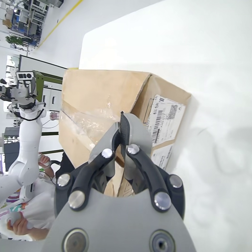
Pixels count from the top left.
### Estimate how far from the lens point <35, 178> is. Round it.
0.55m

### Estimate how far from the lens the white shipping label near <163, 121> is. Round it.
0.19m

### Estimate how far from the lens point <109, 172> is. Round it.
0.08m

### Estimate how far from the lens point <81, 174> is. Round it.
0.07m

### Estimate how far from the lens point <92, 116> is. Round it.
0.19m

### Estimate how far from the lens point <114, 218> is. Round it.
0.05m

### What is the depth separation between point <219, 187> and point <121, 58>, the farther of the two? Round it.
0.17m

